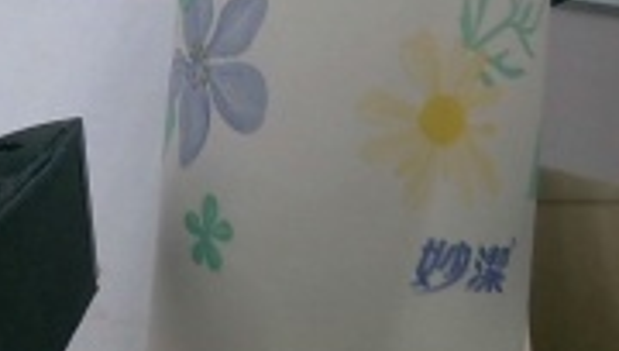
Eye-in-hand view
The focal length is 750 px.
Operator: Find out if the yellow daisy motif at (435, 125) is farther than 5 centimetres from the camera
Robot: Yes.
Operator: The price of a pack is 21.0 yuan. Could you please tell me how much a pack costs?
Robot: 21.0 yuan
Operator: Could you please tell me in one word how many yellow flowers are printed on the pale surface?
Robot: One
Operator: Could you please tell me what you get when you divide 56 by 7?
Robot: Dividing 56 by 7 gives 8.
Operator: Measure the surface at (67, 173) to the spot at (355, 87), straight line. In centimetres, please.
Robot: 5.9 centimetres.
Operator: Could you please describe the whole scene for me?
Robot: A pale object decorated with printed flowers and some lettering fills the middle of the view. A dark, angular object is at the left edge, and a tan surface shows at the lower right. The picture is a little blurry and dimly lit.
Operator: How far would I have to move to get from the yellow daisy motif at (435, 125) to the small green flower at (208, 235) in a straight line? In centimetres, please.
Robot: 2.5 centimetres.
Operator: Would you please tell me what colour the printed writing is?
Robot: The printed writing is blue.
